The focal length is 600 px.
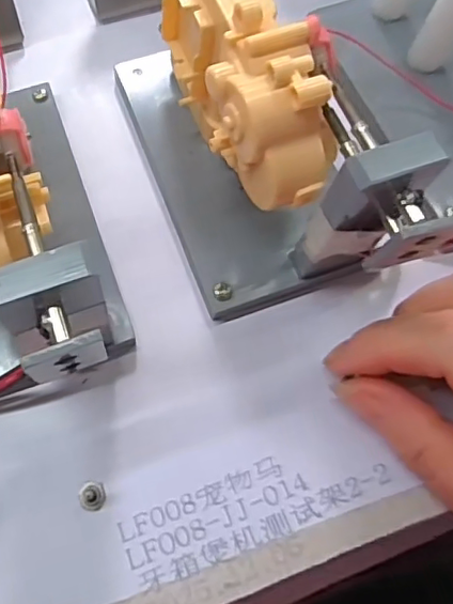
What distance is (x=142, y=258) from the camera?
0.771 ft

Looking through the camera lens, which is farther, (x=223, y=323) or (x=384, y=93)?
(x=384, y=93)

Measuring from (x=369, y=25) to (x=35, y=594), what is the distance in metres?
0.262

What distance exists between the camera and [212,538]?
0.210 metres

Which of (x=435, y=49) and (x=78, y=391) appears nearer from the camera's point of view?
(x=78, y=391)

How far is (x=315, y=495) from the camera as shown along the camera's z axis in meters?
0.219

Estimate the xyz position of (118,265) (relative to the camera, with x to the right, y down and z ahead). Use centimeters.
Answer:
(-4.3, -1.4, 23.2)

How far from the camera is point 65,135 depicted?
24.4 cm

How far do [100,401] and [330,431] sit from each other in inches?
3.16

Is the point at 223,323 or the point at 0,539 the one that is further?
the point at 223,323

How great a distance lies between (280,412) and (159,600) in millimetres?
70

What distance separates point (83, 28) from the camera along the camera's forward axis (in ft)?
0.867

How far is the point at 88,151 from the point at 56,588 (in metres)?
0.159

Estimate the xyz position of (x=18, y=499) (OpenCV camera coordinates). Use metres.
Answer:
(-0.069, 0.064, 0.203)

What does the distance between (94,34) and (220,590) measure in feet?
0.753

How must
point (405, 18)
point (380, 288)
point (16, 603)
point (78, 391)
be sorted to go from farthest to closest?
point (405, 18) → point (380, 288) → point (78, 391) → point (16, 603)

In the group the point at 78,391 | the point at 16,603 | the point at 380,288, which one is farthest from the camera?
the point at 380,288

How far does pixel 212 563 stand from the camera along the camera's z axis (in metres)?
0.208

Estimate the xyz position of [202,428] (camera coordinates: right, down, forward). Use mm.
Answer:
(-10, 42, 220)

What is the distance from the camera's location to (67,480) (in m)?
0.208

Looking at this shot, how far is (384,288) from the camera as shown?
0.244 m

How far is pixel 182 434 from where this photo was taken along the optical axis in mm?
218

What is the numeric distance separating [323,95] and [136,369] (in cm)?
11.5
